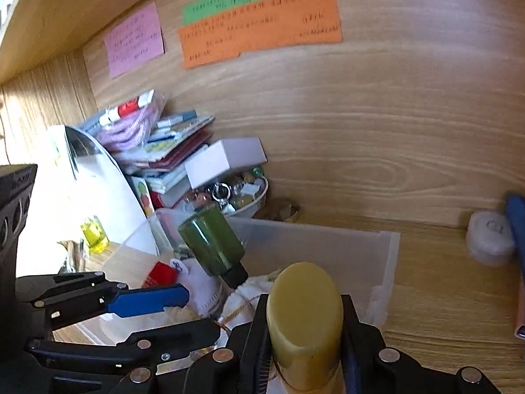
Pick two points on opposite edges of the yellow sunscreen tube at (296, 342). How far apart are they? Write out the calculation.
Actual size: about 2.4 cm
Edge pixels: (271, 344), (341, 341)
Size in pixels = sqrt((341 - 271)^2 + (344 - 341)^2) = 70 px
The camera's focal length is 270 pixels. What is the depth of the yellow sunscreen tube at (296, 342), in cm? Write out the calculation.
Distance = focal length * actual size / size in pixels = 270 * 2.4 / 70 = 9.3 cm
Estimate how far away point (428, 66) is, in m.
0.202
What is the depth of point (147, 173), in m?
0.284
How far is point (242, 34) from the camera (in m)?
0.237
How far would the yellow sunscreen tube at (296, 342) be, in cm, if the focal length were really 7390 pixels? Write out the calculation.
Distance = focal length * actual size / size in pixels = 7390 * 2.4 / 70 = 253.4 cm
